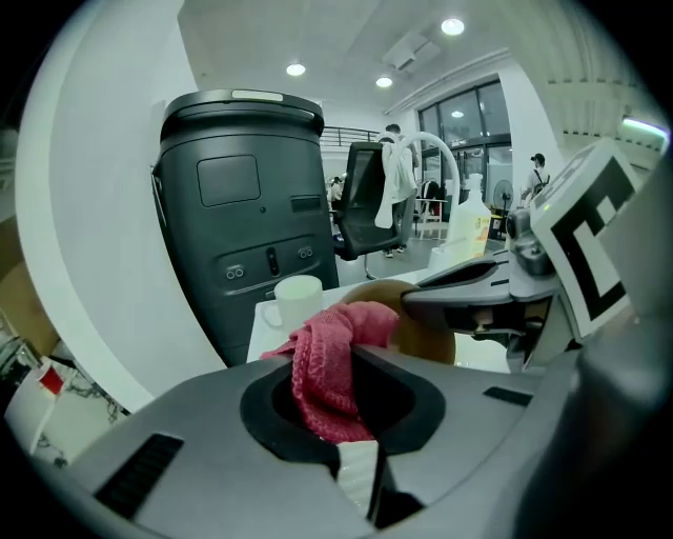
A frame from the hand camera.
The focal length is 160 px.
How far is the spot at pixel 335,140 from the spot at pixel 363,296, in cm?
590.5
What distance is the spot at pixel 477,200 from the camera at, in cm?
33.3
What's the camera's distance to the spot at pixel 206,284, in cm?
38.3
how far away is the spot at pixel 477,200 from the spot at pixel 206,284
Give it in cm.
80.0
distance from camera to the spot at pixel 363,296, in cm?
14.7
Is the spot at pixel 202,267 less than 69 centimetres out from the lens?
yes
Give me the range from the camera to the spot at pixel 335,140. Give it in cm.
432.1
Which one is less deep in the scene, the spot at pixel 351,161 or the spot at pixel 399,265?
spot at pixel 351,161
